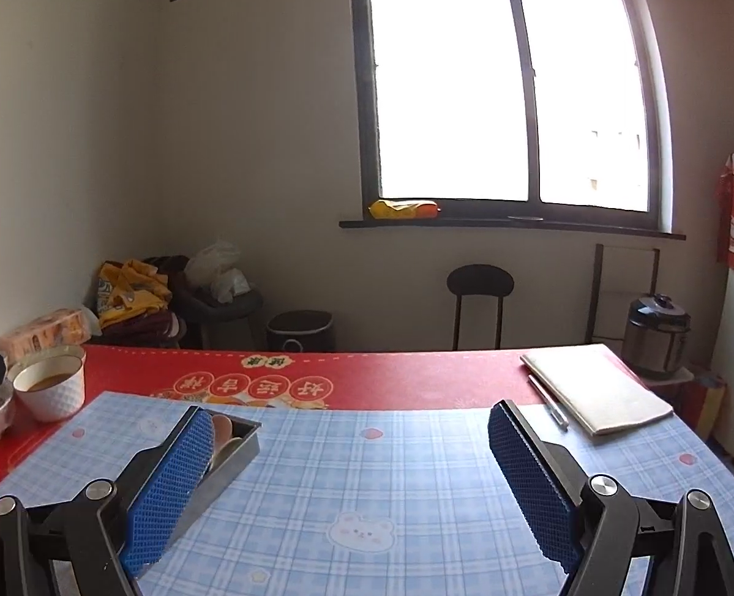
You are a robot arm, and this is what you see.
Q: How far is the surface at [578, 354] to the surface at [555, 152]?
A: 1.12m
Q: Is the surface at [578, 354] more remote from the camera than the surface at [367, 205]? (yes/no)
A: No
Q: How much distance separates the camera from the surface at [265, 78]?
A: 1.25m
